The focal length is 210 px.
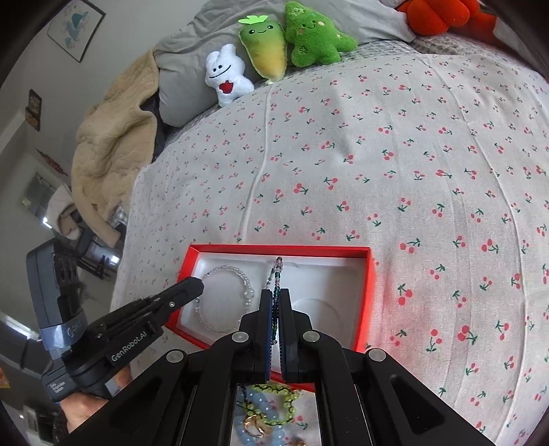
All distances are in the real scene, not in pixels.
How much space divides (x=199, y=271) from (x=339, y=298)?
14.5 cm

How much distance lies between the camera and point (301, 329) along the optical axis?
0.09m

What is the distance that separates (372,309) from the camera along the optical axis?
5.87 inches

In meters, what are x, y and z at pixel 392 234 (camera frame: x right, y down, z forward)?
(0.101, -0.006, 0.163)

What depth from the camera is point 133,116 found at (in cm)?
53.1

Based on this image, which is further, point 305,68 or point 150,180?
point 150,180

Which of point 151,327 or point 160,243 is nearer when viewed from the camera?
point 151,327

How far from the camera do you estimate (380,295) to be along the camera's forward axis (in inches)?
5.92

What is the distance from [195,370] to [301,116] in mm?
319

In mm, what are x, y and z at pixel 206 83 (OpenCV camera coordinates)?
(-194, -444, 450)

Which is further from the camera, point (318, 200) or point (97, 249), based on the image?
point (97, 249)

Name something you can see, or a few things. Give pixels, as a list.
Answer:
- colourful bracelet (277, 274)

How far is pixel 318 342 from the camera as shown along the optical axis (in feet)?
0.24

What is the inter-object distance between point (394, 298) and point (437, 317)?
1.57 inches

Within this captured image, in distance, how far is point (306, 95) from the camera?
0.27 metres

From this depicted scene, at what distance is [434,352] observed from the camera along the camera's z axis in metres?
0.10

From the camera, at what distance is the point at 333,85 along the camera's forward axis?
0.24 m

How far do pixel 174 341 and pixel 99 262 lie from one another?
2.32 metres
